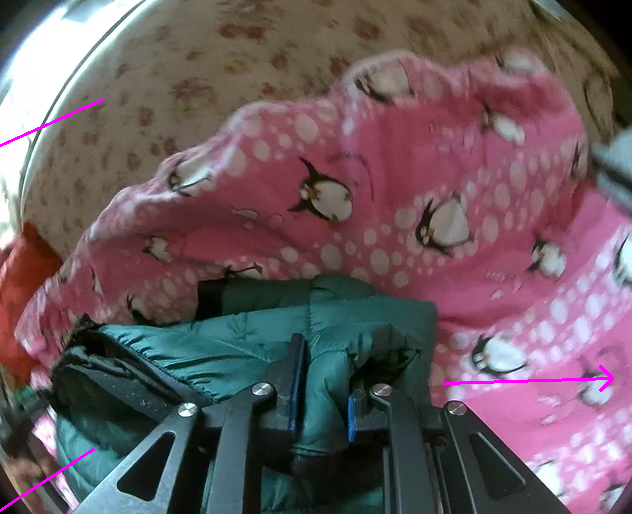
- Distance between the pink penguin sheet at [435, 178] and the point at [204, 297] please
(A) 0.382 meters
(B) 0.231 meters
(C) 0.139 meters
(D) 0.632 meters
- B
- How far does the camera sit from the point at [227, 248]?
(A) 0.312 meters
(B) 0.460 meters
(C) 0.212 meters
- C
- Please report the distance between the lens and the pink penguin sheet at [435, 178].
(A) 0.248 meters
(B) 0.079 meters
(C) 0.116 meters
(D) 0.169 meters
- D
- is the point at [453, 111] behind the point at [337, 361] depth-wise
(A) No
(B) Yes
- B
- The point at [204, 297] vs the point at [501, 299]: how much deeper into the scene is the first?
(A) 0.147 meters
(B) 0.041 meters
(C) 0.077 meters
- B
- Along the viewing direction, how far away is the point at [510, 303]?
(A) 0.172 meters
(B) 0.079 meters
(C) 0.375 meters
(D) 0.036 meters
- A
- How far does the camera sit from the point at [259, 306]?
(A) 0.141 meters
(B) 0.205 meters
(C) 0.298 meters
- B
